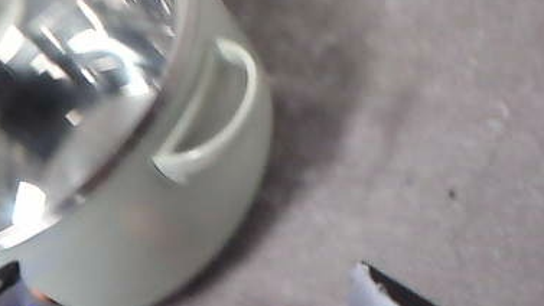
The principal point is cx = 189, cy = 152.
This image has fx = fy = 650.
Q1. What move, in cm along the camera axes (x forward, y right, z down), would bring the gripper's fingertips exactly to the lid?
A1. 31.2, -8.5, -11.4

